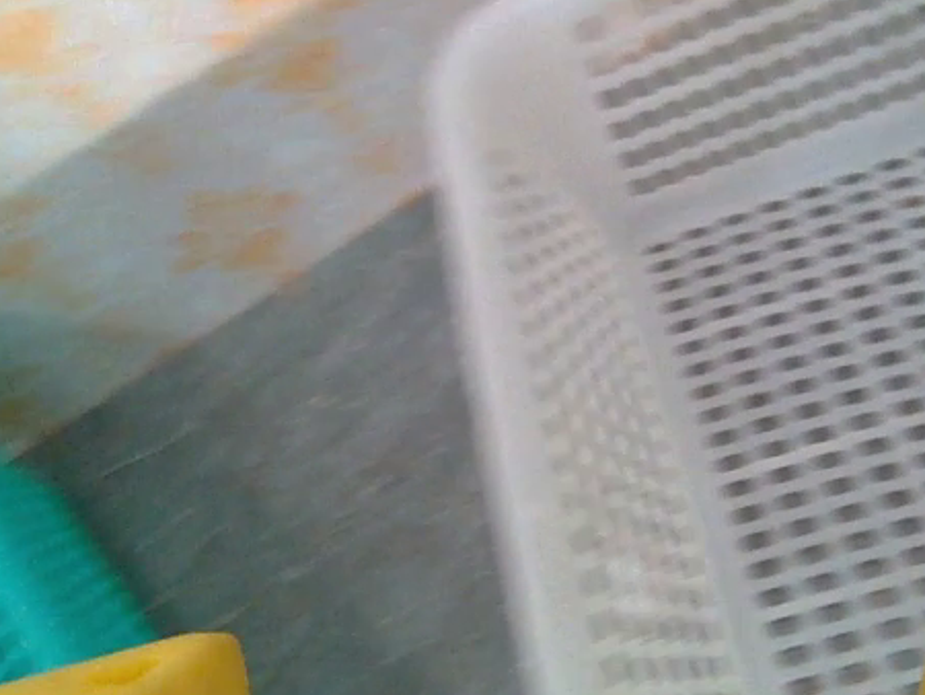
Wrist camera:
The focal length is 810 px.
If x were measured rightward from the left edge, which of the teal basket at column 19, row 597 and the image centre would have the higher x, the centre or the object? the centre
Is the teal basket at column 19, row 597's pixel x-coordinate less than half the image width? yes
